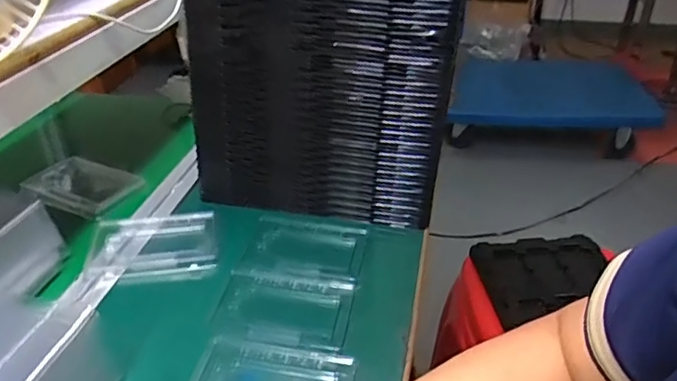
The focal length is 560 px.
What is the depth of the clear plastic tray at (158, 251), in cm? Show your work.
Opposite edges: (86, 259), (218, 246)
Actual size ≈ 14.3 cm
Size in pixels = √((218 − 86)² + (259 − 246)²) = 133 px
Distance = focal length × actual size ÷ size in pixels = 560 × 14.3 ÷ 133 = 60.2 cm
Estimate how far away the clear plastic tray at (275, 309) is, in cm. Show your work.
Opposite edges: (221, 298), (349, 317)
Actual size ≈ 12.3 cm
Size in pixels = √((349 − 221)² + (317 − 298)²) = 129 px
Distance = focal length × actual size ÷ size in pixels = 560 × 12.3 ÷ 129 = 53.4 cm
